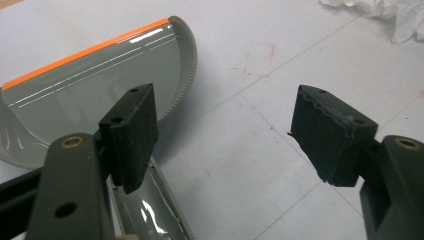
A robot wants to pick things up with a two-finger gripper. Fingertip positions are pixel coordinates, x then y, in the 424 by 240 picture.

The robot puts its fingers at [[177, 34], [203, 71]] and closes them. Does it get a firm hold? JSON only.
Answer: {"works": false, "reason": "too_narrow"}

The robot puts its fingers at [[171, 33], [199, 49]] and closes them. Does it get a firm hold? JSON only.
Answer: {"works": false, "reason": "too_narrow"}

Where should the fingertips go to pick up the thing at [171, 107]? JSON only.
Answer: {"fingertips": [[160, 50], [220, 53]]}

